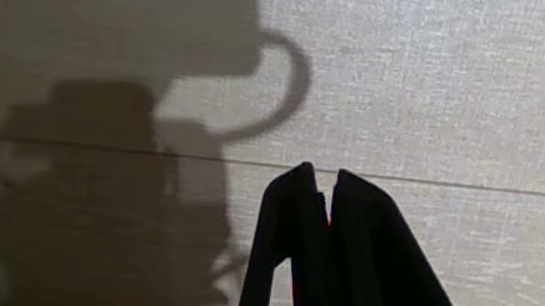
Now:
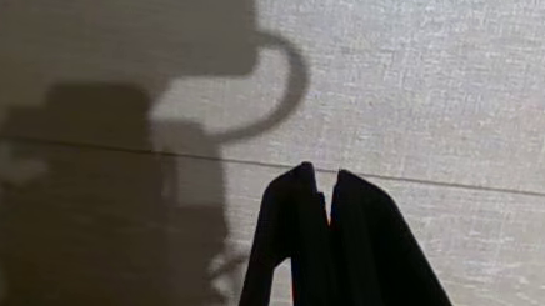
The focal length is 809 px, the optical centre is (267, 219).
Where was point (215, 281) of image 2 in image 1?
[217, 282]
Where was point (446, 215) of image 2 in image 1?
[448, 215]
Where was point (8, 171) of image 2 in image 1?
[10, 171]
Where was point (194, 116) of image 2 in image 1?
[195, 116]
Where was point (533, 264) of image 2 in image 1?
[534, 264]
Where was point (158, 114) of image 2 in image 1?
[160, 114]
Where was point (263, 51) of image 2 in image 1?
[264, 51]
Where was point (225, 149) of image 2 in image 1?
[226, 149]
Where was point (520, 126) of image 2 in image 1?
[521, 126]
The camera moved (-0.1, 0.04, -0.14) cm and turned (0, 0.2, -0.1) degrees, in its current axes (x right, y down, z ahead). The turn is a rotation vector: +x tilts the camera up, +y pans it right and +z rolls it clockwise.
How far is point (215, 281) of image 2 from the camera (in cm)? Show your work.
Same point in image 1: (217, 282)
Lens distortion: small
Corrected for the turn = (217, 282) rotated by (0, -0.2, 0.1) degrees = (214, 282)
Parallax in x = 214 − 215 = -1 px, too small to triangulate
Depth by eye ≈ 48.0 cm
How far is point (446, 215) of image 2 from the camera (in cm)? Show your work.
Same point in image 1: (448, 215)
Lens distortion: small
Corrected for the turn = (448, 215) rotated by (0, -0.2, 0.1) degrees = (445, 215)
Parallax in x = 445 − 446 = -1 px, too small to triangulate
Depth by eye ≈ 46.3 cm
